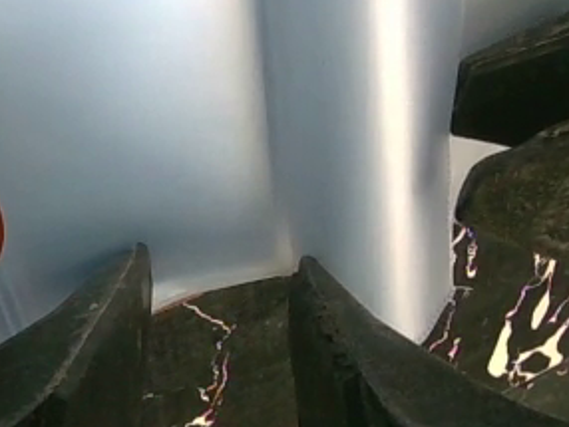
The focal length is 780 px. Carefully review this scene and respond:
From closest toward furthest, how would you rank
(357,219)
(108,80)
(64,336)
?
(64,336) → (108,80) → (357,219)

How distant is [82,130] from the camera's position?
120 mm

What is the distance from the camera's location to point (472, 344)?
0.812ft

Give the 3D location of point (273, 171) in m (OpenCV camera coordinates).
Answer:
(-0.002, -0.008, 0.145)

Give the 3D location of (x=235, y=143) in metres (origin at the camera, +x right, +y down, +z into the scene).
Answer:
(-0.009, -0.012, 0.137)

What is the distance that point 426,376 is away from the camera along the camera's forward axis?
88mm

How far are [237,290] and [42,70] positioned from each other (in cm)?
8.0

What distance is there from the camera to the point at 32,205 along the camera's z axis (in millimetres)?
123

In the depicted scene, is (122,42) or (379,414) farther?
(122,42)

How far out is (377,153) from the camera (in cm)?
13.5

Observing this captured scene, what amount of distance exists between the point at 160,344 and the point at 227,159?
54 mm

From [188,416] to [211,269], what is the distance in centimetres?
5.6

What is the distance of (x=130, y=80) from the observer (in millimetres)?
119

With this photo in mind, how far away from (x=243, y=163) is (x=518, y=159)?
4.7 centimetres

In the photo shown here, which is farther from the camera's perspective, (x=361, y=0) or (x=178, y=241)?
(x=178, y=241)

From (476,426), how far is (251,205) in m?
0.108

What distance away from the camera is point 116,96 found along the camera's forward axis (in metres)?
0.120

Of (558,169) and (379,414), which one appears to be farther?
(558,169)

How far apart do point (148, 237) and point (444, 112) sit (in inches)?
2.32

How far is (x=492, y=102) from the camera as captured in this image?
0.146m

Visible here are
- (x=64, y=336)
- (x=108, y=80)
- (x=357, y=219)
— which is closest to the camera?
(x=64, y=336)

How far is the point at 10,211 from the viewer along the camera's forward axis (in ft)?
0.401

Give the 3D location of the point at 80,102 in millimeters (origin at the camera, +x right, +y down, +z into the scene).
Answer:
(-31, -17, 117)
